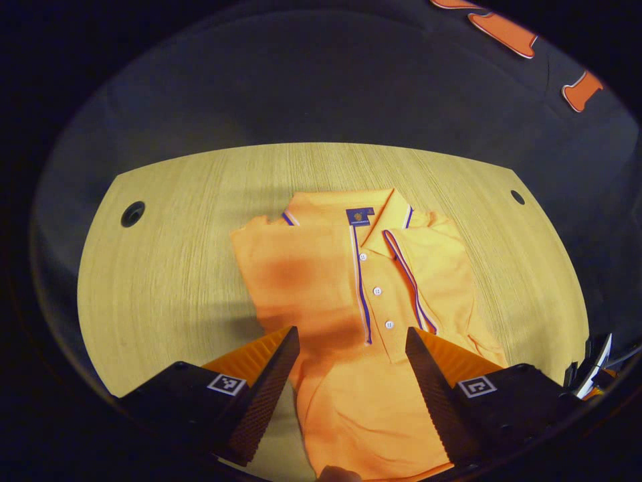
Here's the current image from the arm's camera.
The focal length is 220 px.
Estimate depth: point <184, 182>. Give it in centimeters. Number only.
29.5
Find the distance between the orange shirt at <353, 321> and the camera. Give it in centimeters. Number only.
20.0
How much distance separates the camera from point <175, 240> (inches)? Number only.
9.4
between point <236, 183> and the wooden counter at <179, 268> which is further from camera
point <236, 183>
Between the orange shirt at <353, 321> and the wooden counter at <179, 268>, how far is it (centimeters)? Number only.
21.5
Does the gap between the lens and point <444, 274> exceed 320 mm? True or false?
false
